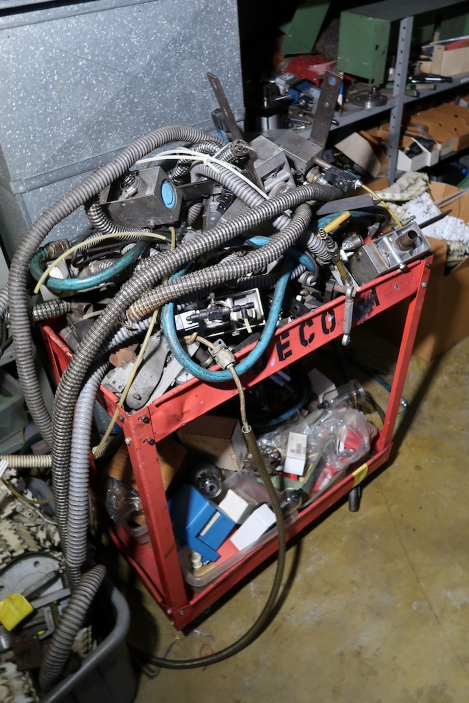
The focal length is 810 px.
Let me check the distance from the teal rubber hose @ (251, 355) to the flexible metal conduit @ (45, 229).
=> 0.43 meters
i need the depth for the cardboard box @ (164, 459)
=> 1.76 meters
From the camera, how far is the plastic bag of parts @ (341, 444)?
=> 1.99 meters
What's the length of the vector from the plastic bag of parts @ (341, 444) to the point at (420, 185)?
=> 1.05 meters
